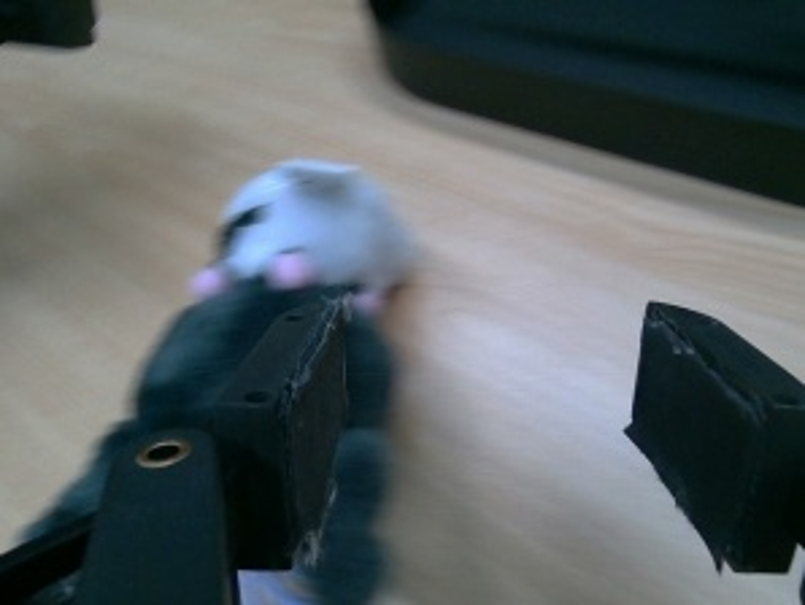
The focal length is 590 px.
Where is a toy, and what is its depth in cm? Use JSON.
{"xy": [314, 233], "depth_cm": 16.7}
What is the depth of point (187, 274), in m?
0.232
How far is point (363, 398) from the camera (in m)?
0.166
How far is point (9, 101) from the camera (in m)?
0.353
